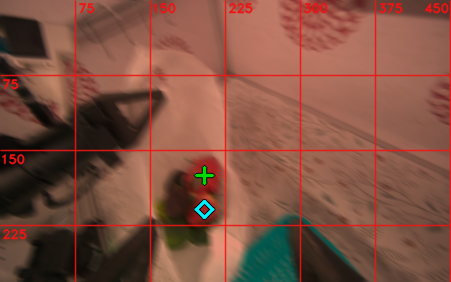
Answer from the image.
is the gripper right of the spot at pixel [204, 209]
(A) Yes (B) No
A

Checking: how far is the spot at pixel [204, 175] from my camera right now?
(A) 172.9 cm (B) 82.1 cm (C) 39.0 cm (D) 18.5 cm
C

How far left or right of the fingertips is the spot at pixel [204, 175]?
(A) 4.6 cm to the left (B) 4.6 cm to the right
A

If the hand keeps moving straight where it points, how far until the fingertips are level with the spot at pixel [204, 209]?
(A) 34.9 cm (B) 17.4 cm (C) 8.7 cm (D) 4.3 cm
B

